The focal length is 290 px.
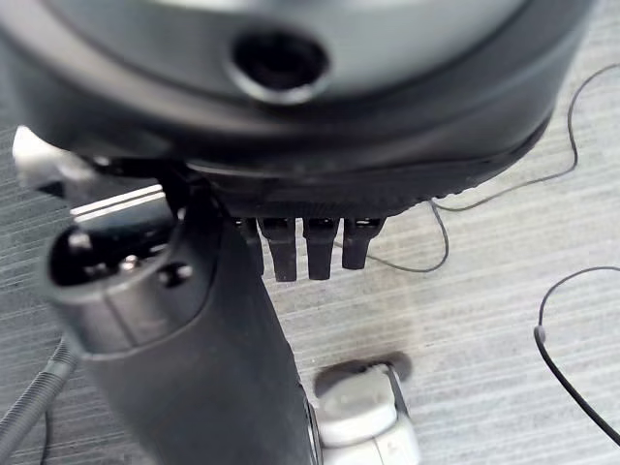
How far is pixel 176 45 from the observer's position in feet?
0.151

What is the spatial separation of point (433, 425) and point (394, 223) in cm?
40.8

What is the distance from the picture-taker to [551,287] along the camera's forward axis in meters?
0.563

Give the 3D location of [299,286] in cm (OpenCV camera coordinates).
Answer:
(-2.1, 9.4, 62.7)

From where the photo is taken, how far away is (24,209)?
30.99 inches

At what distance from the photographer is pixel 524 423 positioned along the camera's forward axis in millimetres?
552

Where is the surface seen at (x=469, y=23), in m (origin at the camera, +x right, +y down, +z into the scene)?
(0.025, -0.035, 0.046)

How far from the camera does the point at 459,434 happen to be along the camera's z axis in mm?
568

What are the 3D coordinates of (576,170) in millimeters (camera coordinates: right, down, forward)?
(530, -143, 576)

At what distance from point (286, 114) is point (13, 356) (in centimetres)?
111.8

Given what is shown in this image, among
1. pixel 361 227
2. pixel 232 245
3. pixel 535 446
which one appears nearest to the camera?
pixel 232 245

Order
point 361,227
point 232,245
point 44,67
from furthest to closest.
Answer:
point 361,227 → point 232,245 → point 44,67

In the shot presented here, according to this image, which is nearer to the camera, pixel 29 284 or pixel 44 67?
pixel 44 67

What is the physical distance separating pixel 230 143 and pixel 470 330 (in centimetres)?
64.5

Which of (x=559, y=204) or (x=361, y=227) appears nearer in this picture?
(x=361, y=227)

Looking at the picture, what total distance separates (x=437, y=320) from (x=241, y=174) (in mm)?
609

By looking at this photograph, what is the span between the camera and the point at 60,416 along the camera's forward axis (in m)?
0.724

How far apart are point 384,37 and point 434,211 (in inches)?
23.75

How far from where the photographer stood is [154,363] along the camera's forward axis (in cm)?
5.8

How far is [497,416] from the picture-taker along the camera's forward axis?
559 mm

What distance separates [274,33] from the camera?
0.151 feet

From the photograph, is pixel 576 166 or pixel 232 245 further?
pixel 576 166

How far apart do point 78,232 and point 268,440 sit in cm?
7.5
